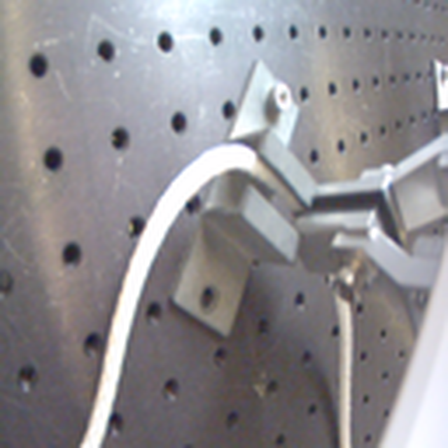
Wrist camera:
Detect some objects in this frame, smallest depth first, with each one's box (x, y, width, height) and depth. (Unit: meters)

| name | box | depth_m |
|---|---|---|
| white cable | [80, 144, 204, 304] | 0.124 |
| gray metal bracket | [175, 175, 123, 161] | 0.130 |
| gray metal bracket | [228, 63, 90, 143] | 0.160 |
| white cable | [336, 290, 18, 158] | 0.174 |

